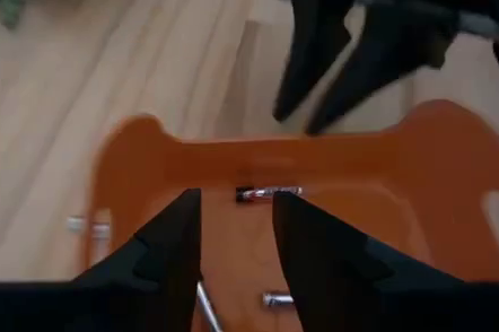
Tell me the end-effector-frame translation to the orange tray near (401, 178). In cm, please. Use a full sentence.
In the end effector's frame, the offset from the fingertips to the orange tray near (401, 178) is 12.5 centimetres to the right, 5.3 centimetres down and 12.7 centimetres forward.
